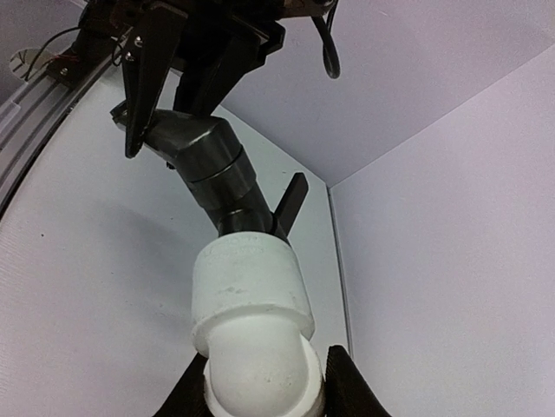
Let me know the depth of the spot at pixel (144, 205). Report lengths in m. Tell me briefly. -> About 0.437 meters from the camera.
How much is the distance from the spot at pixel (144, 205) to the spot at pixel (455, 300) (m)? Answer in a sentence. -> It's about 0.642 meters.
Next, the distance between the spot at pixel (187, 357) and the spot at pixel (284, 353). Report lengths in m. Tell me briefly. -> ~0.362 meters
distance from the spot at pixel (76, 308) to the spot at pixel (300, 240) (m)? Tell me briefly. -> About 0.512 meters.
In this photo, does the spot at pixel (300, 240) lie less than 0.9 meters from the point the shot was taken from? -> yes
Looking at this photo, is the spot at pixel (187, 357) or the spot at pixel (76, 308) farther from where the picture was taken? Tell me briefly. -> Farther: the spot at pixel (187, 357)
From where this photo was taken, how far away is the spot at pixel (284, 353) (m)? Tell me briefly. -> Estimated at 0.067 meters.
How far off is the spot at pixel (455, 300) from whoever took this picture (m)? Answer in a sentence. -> Its depth is about 0.547 meters.
